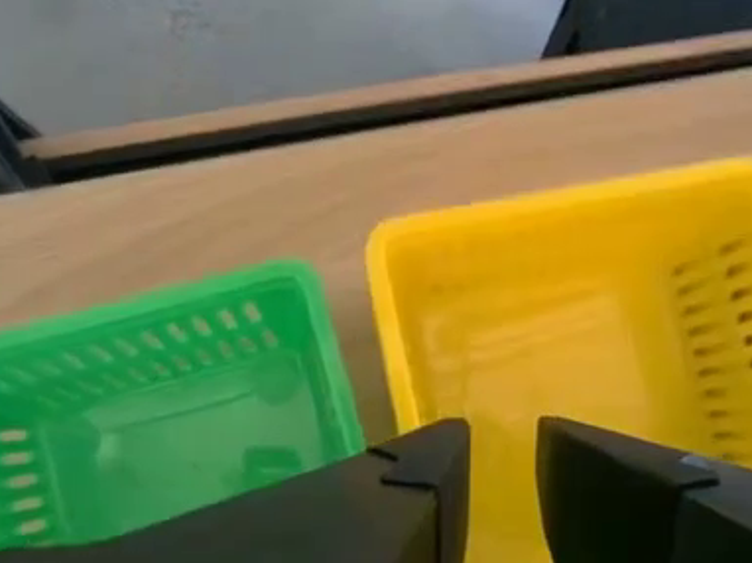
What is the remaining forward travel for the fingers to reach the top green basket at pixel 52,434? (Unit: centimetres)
Looks like 9.8 centimetres.
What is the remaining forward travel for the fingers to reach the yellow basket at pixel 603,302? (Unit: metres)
0.124 metres in the pointing direction.
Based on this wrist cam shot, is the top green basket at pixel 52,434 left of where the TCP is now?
yes
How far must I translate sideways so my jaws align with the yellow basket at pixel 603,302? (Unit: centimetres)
For the yellow basket at pixel 603,302: 4.7 centimetres right.
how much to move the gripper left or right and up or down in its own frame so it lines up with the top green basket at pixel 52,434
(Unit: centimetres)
Aligning the claw with the top green basket at pixel 52,434 in the gripper's own frame takes 14.6 centimetres left and 4.9 centimetres down.
